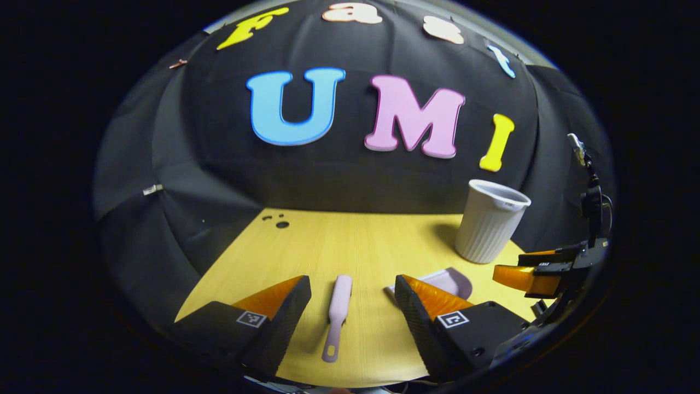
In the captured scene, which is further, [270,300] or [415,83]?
[415,83]

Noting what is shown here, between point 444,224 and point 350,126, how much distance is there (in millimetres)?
610

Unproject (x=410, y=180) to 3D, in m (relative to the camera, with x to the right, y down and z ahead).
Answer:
(0.237, -0.089, 0.648)

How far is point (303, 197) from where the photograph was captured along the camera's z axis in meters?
0.707

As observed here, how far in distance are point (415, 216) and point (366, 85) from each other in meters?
0.652

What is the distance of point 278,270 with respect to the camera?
0.445 metres

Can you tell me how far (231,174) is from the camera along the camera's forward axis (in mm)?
622

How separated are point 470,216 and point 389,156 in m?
0.364

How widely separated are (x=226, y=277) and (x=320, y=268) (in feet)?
0.959

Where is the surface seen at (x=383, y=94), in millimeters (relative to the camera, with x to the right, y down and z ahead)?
(107, -386, 462)

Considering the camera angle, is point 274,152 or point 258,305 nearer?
point 258,305

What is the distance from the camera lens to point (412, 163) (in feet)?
1.996

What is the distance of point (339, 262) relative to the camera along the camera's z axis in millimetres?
498

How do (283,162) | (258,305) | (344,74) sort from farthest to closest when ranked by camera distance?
(283,162)
(344,74)
(258,305)

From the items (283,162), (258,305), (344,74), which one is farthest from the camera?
(283,162)

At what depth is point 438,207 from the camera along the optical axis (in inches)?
28.03

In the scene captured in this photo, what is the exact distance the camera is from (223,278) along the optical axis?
1.172 feet

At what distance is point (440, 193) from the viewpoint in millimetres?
669

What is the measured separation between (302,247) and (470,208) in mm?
570

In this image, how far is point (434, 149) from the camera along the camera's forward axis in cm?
56.3

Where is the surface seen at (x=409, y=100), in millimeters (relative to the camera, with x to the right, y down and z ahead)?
(197, -377, 469)

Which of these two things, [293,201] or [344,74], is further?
[293,201]

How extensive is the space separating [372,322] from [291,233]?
1.487 ft
